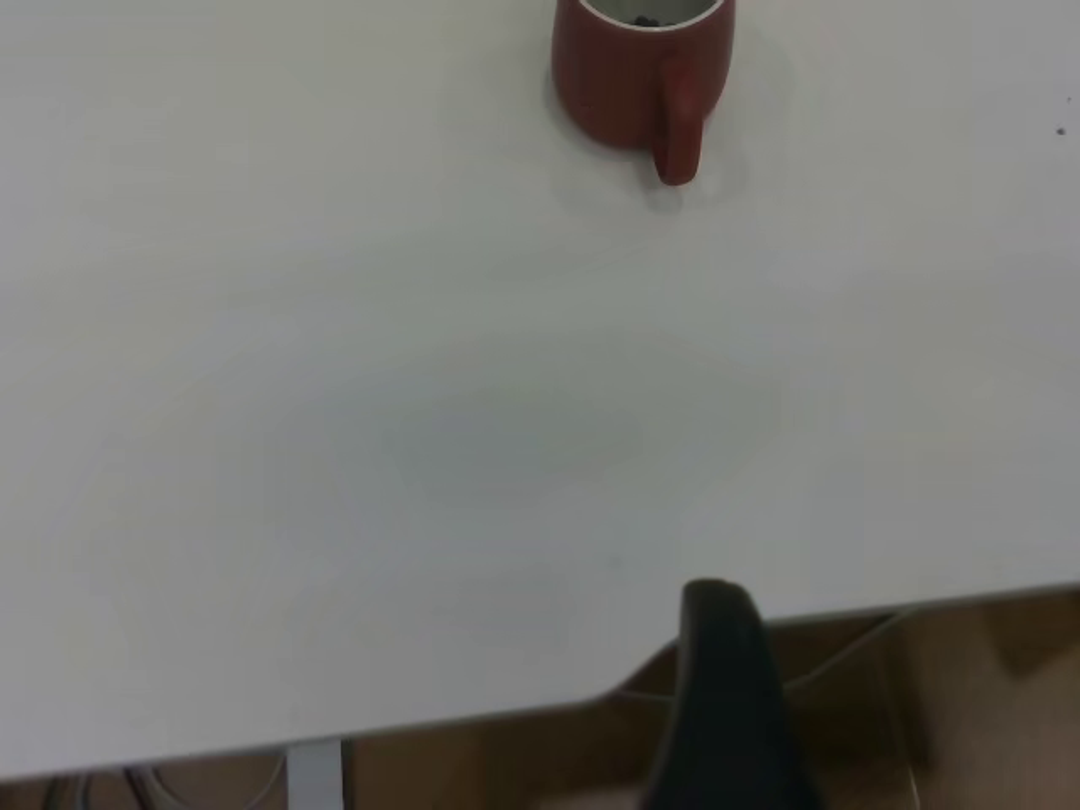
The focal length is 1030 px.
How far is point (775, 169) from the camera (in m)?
0.558
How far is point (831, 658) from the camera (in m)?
1.225
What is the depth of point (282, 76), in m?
0.581
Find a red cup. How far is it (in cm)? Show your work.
Pixel: (638, 85)
Edges: (557, 92), (721, 92)
Span in pixels = 721 - 557 = 164 px
Physical span ≈ 8.8 cm
Distance = focal length × physical span / span in pixels = 1030 × 8.8 / 164 = 55.3 cm
